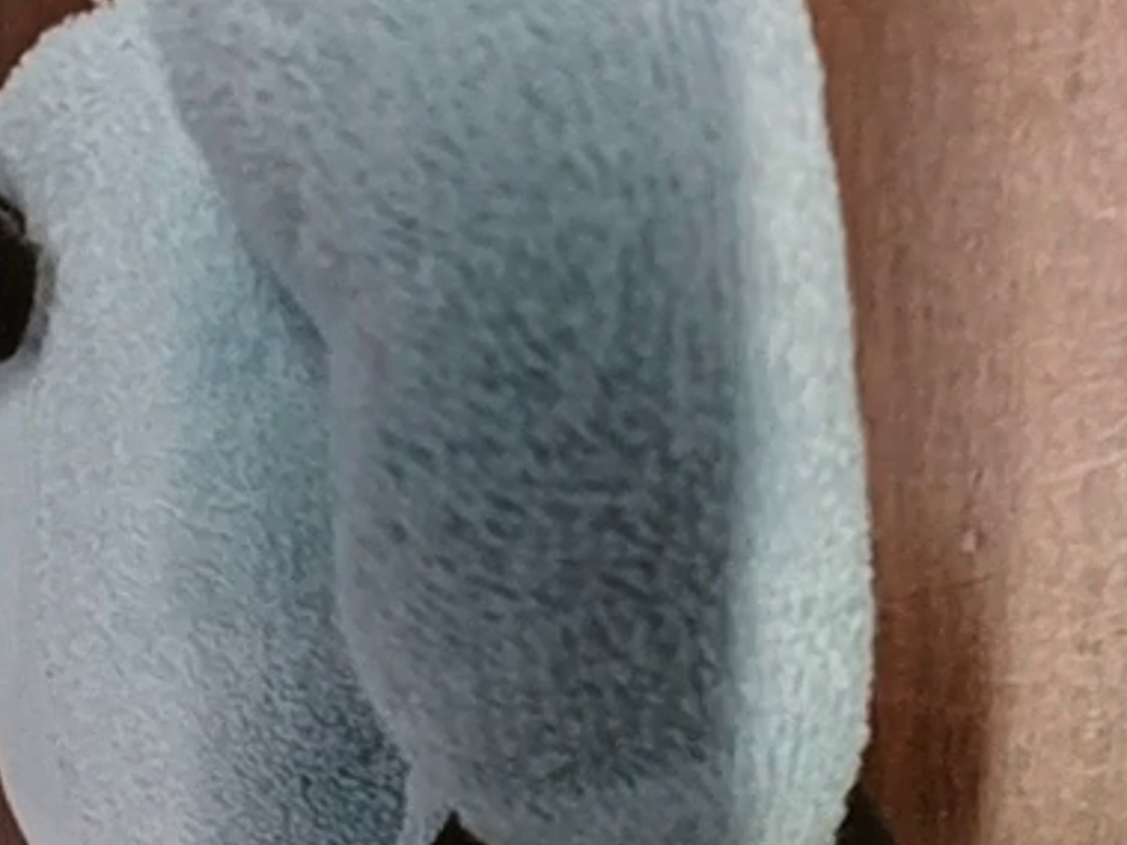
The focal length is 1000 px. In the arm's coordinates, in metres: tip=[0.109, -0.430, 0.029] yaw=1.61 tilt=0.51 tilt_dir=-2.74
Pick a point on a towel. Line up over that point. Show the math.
Towel: pixel (518, 403)
Where the gripper would land: (664, 796)
Gap right in the picture ≈ -0.009 m
Gap up in the picture ≈ 0.041 m
Picture right, in the arm's axes = (cos(yaw), sin(yaw)) = (cos(1.61), sin(1.61)) = (-0.039, 0.999)
Picture up, in the arm's axes = (-sin(yaw), cos(yaw)) = (-0.999, -0.039)
Move = gap right × picture right + gap up × picture up = -0.009 × (-0.039, 0.999) + 0.041 × (-0.999, -0.039) = (-0.041, -0.011) m
New position = tip + move = (0.109, -0.430) + (-0.041, -0.011) = (0.068, -0.441) m
Distance to move = √((-0.041)² + (-0.011)²) = 0.042 m
Lined up to begin with (within 0.02 m)? 0.042 ≥ 0.02, so no
